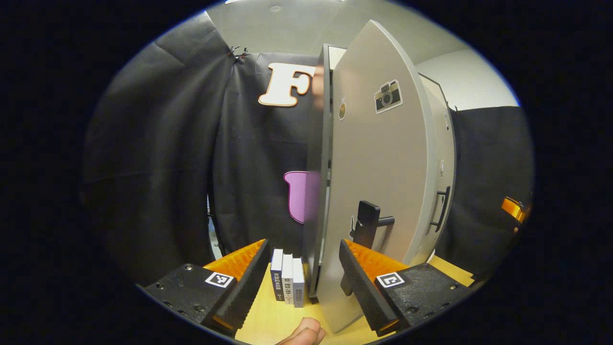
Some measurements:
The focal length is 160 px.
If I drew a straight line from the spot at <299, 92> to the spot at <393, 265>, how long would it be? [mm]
751
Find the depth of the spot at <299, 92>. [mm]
619
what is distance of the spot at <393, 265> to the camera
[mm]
77
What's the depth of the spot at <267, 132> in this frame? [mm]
655
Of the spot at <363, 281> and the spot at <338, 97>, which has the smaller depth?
spot at <363, 281>
